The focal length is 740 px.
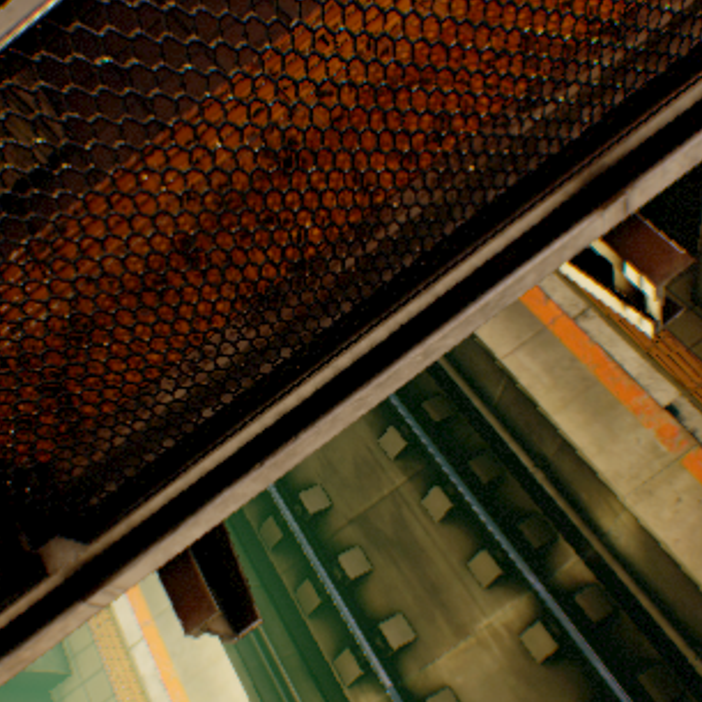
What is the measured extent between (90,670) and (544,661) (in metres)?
5.31

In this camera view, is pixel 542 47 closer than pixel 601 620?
Yes

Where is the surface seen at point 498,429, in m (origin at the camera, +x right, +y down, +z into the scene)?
(1.81, 1.00, 9.25)

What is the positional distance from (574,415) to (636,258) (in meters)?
5.95

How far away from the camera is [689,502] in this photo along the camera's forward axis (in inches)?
289

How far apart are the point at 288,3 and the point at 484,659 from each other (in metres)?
7.69

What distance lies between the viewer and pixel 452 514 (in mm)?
9239

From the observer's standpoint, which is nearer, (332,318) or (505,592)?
(332,318)

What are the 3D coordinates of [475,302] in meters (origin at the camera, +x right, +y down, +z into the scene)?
(0.34, -0.13, 2.08)

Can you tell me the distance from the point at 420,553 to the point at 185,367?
759 cm

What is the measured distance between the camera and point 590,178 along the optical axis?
211 centimetres

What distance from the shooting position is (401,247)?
2.16m

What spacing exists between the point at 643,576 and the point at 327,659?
3.81 m

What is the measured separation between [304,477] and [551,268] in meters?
8.27

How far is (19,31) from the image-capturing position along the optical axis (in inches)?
39.3

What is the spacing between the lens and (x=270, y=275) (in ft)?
7.04

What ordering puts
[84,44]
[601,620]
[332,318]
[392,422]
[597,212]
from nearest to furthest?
[332,318]
[597,212]
[84,44]
[601,620]
[392,422]

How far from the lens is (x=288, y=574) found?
9.56 meters

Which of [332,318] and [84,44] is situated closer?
[332,318]

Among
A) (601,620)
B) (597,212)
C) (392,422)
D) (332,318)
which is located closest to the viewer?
(332,318)

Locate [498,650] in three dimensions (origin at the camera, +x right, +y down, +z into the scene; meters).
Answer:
(1.67, 3.45, 8.41)

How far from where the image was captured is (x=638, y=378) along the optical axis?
26.3 ft

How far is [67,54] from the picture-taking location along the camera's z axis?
2960 mm
